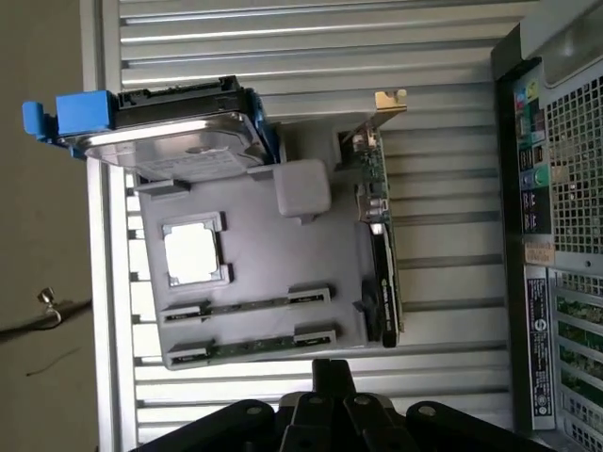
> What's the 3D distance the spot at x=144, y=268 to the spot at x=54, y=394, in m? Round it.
1.17
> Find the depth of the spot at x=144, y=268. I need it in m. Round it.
0.34
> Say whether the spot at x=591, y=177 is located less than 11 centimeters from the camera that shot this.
nope
